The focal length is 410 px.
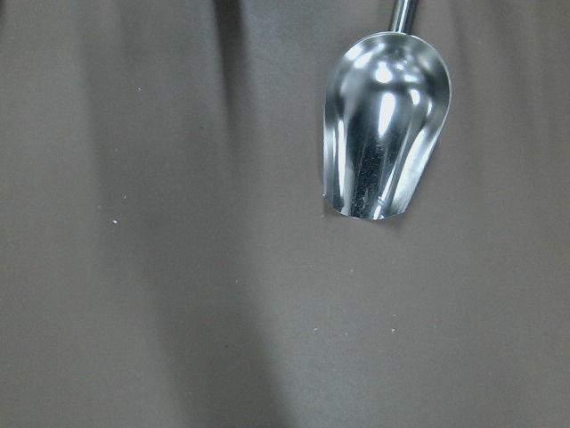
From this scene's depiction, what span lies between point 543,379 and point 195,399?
11.96 inches

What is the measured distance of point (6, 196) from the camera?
0.364 meters

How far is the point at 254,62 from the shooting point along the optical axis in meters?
0.359

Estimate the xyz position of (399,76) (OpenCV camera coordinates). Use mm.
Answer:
(88, -106, 321)

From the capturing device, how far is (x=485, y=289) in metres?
0.356

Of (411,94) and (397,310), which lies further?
(397,310)

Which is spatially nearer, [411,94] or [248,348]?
[411,94]

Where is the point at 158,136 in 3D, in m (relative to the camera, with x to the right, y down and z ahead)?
(-0.112, -0.066, 0.361)

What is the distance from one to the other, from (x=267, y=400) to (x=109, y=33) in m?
0.351

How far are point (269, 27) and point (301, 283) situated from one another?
0.224m

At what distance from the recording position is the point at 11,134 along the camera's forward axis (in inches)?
14.33

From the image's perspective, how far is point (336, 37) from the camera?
357 mm

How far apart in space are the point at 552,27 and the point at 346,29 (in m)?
0.177

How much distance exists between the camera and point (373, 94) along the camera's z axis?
32.5 centimetres

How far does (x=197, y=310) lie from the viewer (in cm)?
36.1

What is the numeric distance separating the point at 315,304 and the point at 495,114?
0.226m

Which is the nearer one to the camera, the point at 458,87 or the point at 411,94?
the point at 411,94

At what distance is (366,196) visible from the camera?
1.123 feet

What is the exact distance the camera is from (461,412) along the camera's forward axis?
357 millimetres

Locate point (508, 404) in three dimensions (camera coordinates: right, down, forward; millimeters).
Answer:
(194, 166, 356)

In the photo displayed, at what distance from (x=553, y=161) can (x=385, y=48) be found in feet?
0.584
